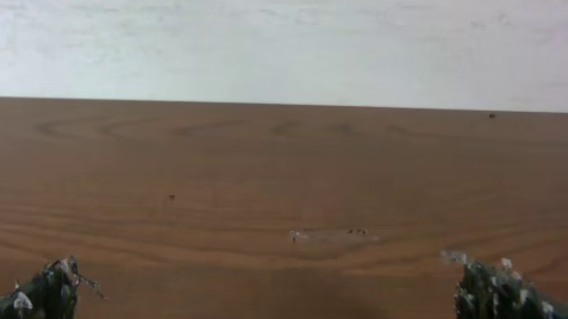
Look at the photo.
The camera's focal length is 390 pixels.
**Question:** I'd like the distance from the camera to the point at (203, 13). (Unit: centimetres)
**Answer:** 54.7

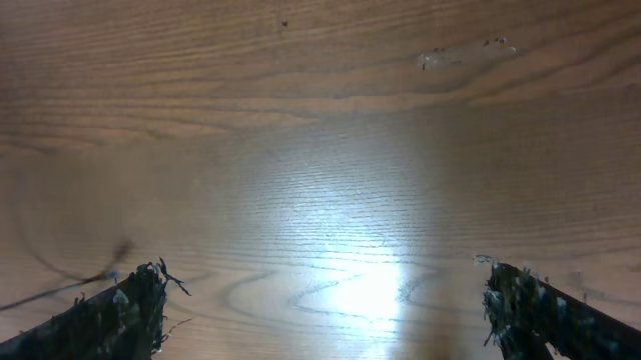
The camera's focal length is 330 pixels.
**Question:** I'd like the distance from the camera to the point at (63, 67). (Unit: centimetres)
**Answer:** 37.6

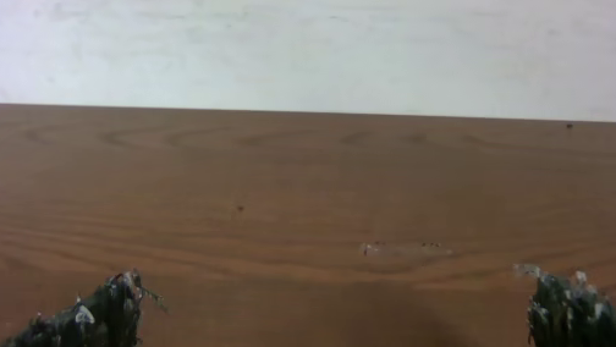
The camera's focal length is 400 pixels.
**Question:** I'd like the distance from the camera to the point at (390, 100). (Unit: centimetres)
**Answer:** 59.6

